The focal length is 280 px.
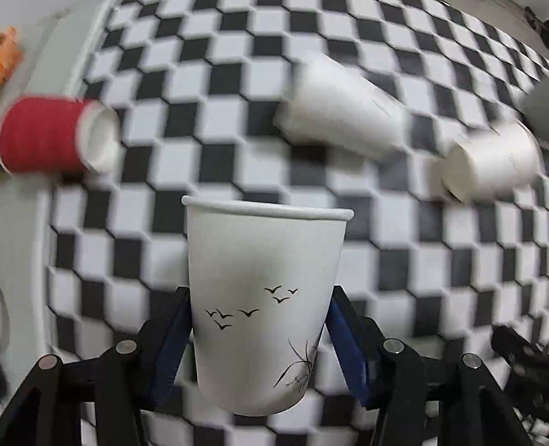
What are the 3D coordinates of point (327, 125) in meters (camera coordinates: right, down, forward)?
(0.041, -0.075, 0.205)

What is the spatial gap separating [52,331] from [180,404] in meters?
0.17

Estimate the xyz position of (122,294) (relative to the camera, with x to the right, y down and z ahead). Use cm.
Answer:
(-14.3, 6.9, 23.3)

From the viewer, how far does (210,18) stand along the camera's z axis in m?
0.27

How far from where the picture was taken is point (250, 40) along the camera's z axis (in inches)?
10.38

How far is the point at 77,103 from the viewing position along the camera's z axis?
0.19 meters

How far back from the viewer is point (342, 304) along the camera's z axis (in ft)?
0.35

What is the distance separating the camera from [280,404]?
104 mm

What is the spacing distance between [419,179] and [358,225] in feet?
0.27

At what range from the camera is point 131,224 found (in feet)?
0.79

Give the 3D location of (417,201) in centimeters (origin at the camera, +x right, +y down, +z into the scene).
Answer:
(13.8, -2.0, 24.5)

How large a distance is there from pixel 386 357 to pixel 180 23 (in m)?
0.38

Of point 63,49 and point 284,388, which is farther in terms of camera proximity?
point 63,49

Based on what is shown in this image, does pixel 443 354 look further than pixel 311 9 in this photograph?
No

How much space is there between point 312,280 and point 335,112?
5.87 inches

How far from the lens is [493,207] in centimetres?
24.5

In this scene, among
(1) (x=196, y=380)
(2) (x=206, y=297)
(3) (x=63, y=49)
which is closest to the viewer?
(2) (x=206, y=297)

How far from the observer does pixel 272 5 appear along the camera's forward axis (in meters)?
0.27

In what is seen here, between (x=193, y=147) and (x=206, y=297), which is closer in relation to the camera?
(x=206, y=297)

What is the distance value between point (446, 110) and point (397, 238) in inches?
6.39

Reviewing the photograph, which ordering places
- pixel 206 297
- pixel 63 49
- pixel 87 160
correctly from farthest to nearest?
pixel 63 49 → pixel 87 160 → pixel 206 297

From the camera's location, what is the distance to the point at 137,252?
238 millimetres

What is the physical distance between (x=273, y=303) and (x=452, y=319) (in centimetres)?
24.2
